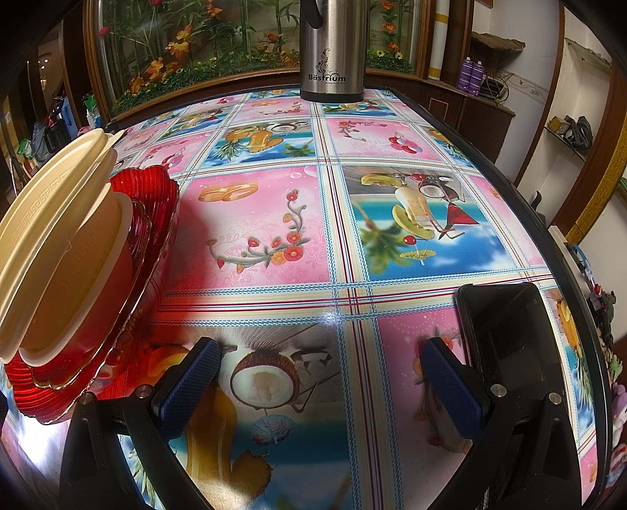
closer one? the spot at pixel <447, 262> / the spot at pixel <348, 139> -> The spot at pixel <447, 262>.
Which one is more in the foreground, the spot at pixel <189, 265> or the spot at pixel <470, 208>? -> The spot at pixel <189, 265>.
depth of the spot at pixel <228, 461> -> 3.1 inches.
How far away from the viewer does the spot at pixel <158, 405> sit? -> 2.2 inches.
Distance of the spot at pixel <294, 184> from the lens? -> 7.7 inches.
